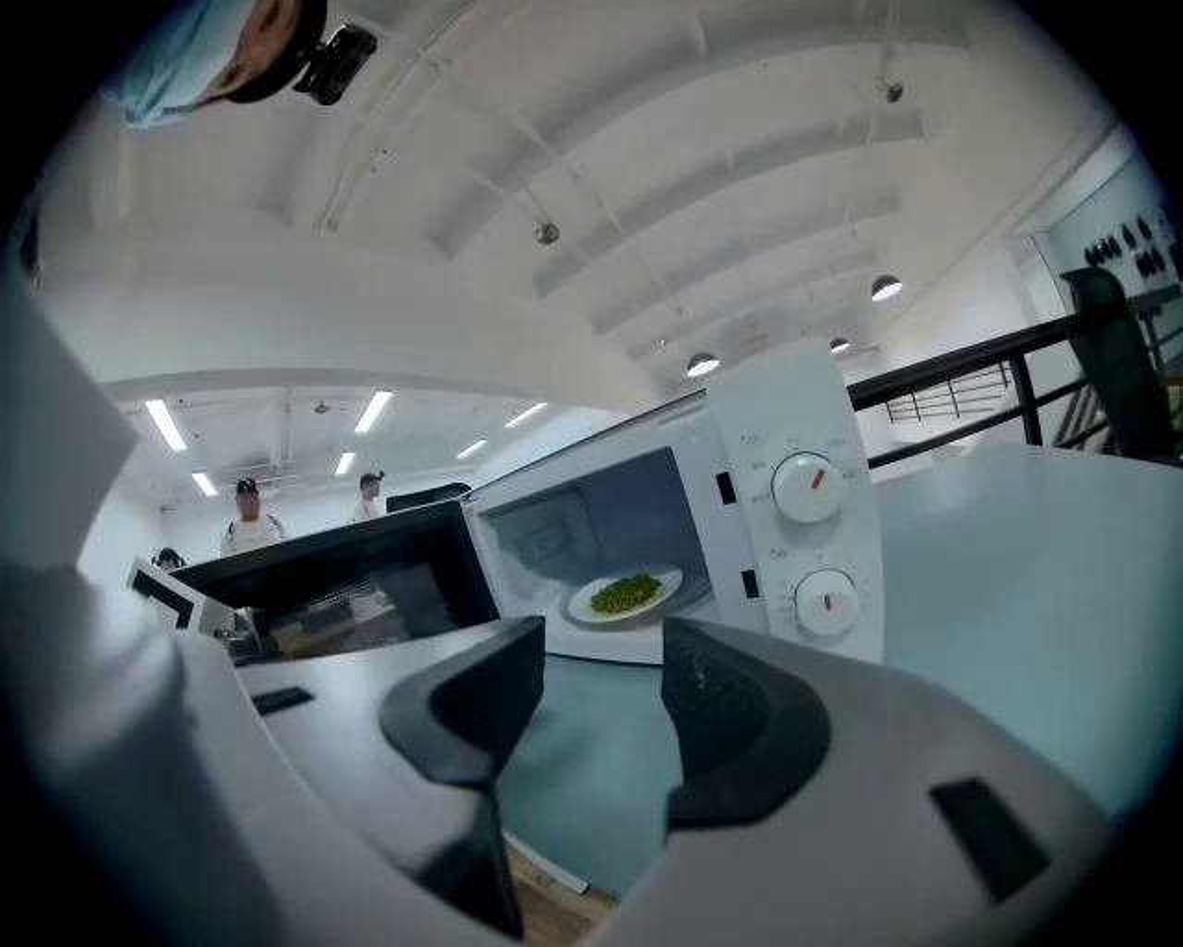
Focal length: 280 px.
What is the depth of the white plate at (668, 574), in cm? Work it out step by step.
Physical size ≈ 15.0 cm
Opposite edges: (570, 608), (680, 580)
Apparent size = √((680 - 570)² + (608 - 580)²) = 114 px
Depth = focal length · physical size / apparent size = 280 · 15.0 / 114 = 36.8 cm
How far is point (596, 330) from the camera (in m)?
4.032
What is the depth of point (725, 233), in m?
2.630
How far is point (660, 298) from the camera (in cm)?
350.8
